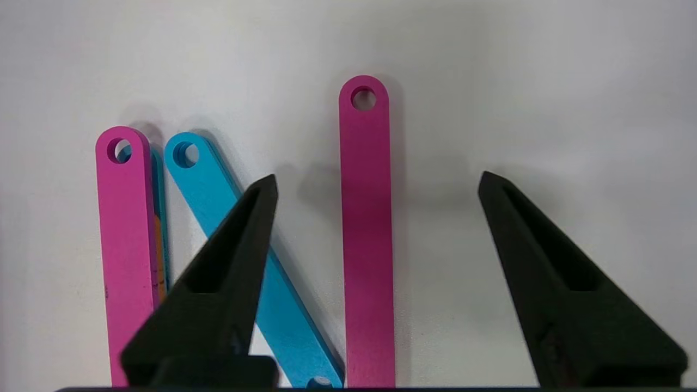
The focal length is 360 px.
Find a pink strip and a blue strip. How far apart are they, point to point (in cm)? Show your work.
Pink strip: at (364, 126), depth ≈ 12.8 cm
Blue strip: at (209, 189), depth ≈ 13.3 cm
Gap in the image plane ≈ 6.2 cm
Depth gap = 13.3 - 12.8 = 0.5 cm
Distance = √(gap in the image plane² + depth gap²) = √(6.2² + 0.5²) = 6.2 cm
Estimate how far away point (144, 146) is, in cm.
13.2
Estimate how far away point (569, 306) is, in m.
0.074
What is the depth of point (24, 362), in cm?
14.9
